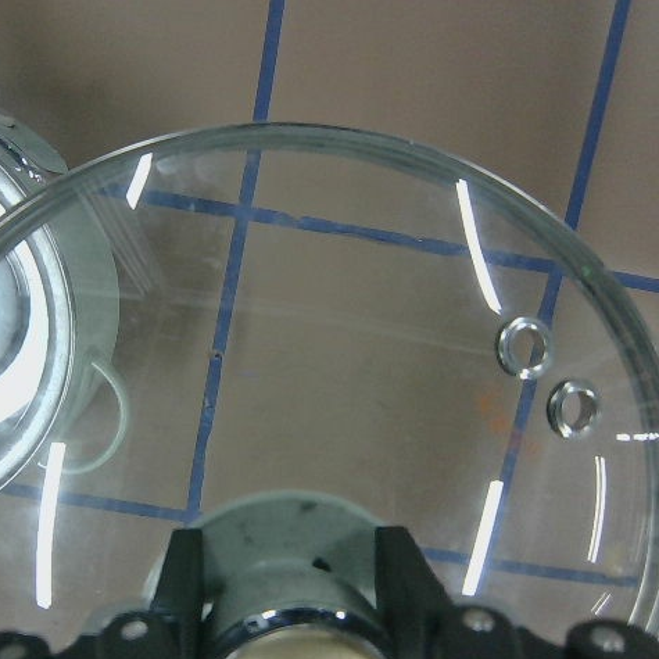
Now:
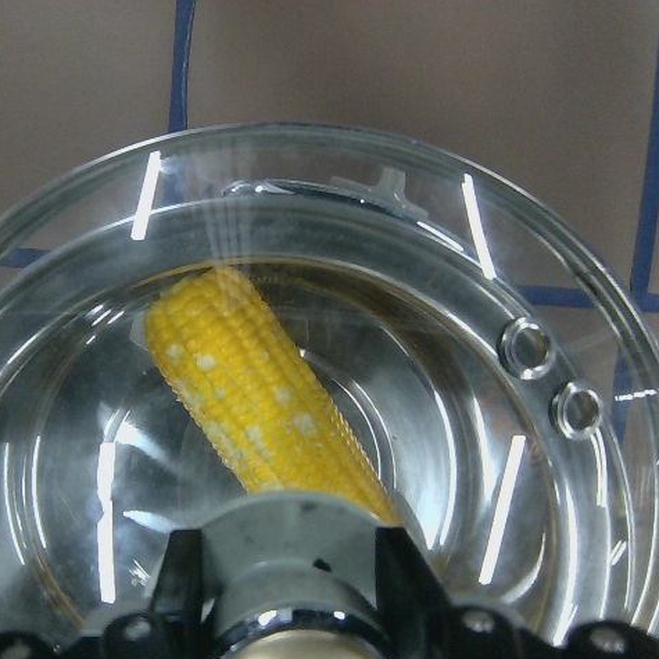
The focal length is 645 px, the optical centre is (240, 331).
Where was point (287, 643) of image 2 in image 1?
moved
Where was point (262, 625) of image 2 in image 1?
moved
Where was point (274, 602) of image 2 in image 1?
moved
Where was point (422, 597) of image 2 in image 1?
on the gripper
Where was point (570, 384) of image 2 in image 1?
moved
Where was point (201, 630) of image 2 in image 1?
on the gripper
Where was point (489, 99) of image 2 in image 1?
[140, 52]
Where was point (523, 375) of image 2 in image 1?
moved
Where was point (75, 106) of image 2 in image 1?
out of view
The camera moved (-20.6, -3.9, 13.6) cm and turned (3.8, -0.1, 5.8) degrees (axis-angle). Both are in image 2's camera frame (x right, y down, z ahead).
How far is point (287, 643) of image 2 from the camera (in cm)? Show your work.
Match in image 1: it moved, so can't triangulate
Depth by eye ≈ 11.9 cm
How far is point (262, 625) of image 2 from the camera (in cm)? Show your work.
Match in image 1: it moved, so can't triangulate
Depth by eye ≈ 12.3 cm
